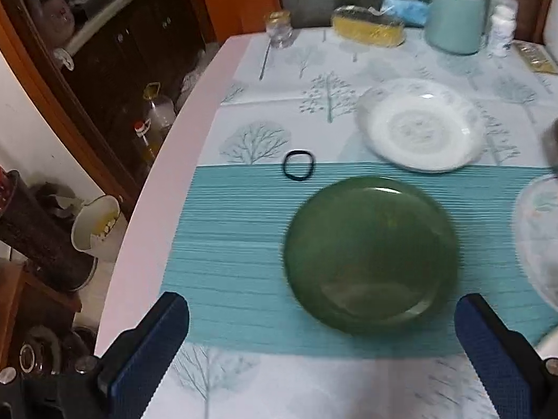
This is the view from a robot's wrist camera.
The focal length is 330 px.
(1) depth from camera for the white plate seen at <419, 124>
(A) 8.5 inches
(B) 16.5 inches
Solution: B
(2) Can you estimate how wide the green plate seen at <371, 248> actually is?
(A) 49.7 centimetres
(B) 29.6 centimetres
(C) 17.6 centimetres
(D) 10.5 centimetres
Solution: C
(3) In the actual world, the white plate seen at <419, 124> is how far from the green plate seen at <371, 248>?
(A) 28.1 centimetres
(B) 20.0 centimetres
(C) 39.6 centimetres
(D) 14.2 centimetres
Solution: B
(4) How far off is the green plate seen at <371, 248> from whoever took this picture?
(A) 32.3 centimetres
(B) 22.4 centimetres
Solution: A
